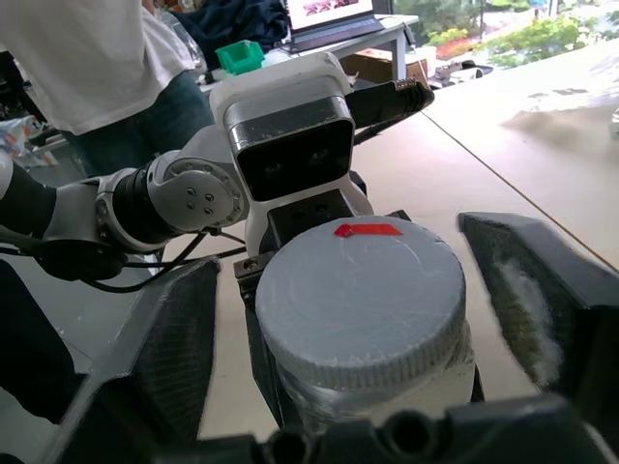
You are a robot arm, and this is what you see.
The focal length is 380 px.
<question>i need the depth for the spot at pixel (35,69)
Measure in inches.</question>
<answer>34.2 inches</answer>
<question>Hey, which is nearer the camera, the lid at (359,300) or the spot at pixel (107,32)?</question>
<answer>the lid at (359,300)</answer>
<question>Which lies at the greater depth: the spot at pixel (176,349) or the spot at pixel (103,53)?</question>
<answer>the spot at pixel (103,53)</answer>
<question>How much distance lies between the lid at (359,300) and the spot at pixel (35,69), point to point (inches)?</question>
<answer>42.8 inches</answer>
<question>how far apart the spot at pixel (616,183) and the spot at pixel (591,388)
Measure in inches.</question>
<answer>15.2 inches</answer>
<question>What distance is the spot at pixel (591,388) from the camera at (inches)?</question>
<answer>2.4 inches</answer>
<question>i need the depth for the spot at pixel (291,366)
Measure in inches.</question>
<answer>3.1 inches</answer>
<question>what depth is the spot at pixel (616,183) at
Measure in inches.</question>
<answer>13.8 inches</answer>
